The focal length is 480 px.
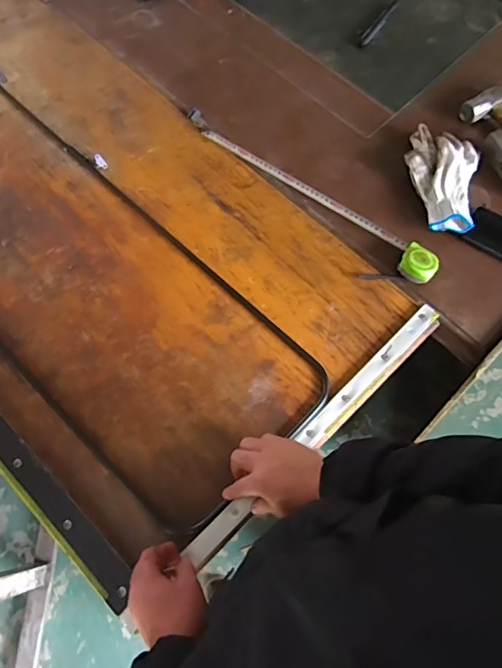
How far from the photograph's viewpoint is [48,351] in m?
0.746

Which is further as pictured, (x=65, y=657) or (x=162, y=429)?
(x=65, y=657)

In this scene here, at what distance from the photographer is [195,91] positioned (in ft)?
3.088

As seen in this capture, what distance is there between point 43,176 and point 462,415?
134.2 cm

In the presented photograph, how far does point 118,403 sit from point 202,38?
75.8 cm

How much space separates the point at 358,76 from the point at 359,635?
1.000 metres

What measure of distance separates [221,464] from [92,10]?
3.172ft

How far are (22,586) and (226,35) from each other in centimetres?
129.7

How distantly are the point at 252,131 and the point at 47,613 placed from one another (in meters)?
1.291

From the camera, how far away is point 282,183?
34.15 inches

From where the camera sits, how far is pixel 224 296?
79.4 centimetres

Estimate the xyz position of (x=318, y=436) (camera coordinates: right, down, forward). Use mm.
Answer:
(99, 152, 700)

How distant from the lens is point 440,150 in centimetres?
83.7

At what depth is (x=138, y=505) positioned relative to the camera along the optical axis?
0.675 meters

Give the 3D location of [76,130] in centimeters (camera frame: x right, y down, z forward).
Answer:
(-33.3, -38.3, 91.2)

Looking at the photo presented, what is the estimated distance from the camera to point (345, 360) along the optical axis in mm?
753

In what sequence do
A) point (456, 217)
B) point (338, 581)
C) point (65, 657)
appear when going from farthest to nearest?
point (65, 657), point (456, 217), point (338, 581)

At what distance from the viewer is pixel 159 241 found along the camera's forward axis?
0.826m

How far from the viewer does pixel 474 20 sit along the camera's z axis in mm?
1050

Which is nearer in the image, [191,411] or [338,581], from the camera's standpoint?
[338,581]

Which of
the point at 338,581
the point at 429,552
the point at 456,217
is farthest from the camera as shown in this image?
the point at 456,217

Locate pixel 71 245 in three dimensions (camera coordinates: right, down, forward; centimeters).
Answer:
(-31.2, -15.2, 82.1)

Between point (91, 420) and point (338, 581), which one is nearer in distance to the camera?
point (338, 581)
